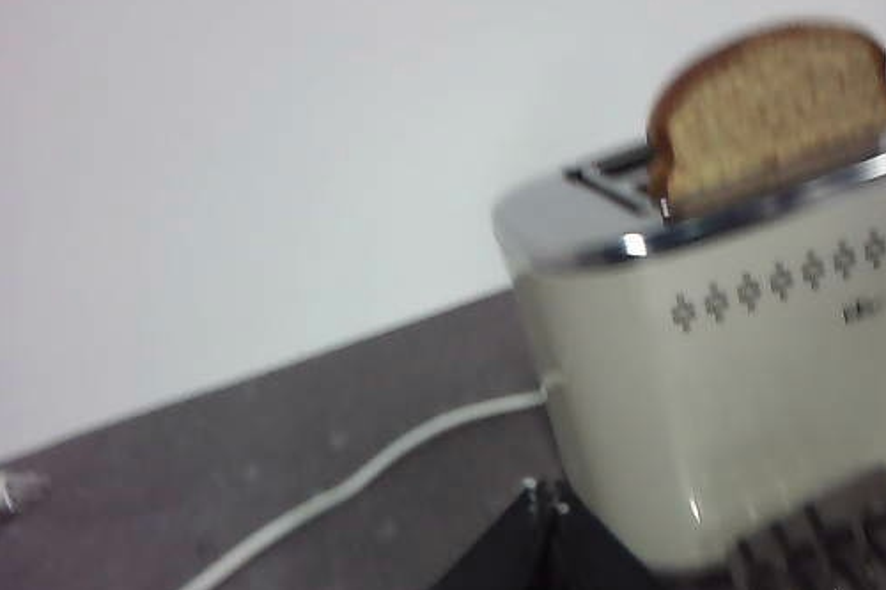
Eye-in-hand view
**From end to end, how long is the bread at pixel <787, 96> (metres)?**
approx. 0.099 m

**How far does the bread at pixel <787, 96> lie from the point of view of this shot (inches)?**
approx. 12.3 in

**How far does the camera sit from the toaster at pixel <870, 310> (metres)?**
approx. 0.321 m

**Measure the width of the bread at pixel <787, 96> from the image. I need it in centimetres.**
approx. 5.4 cm

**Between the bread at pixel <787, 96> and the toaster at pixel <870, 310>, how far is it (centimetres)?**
approx. 9.0 cm

